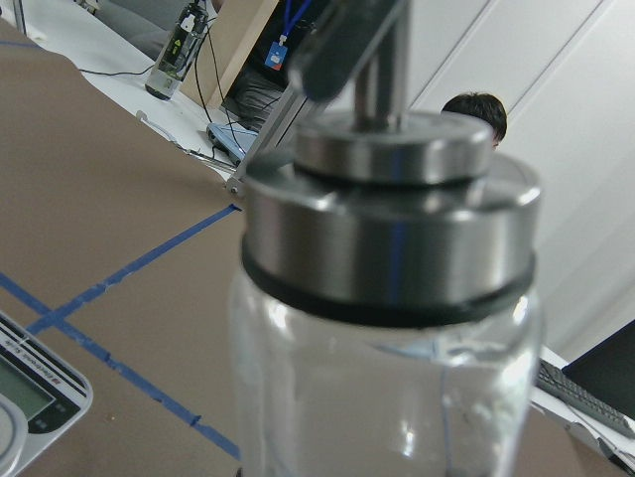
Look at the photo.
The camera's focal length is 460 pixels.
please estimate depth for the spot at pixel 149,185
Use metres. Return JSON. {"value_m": 0.57}
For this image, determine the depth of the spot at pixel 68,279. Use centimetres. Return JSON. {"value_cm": 37}
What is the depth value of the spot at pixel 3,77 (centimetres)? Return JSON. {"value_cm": 57}
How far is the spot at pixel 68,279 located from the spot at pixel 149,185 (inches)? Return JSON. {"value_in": 9}
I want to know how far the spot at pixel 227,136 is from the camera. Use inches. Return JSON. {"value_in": 44}
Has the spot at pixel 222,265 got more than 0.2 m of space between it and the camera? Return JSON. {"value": true}
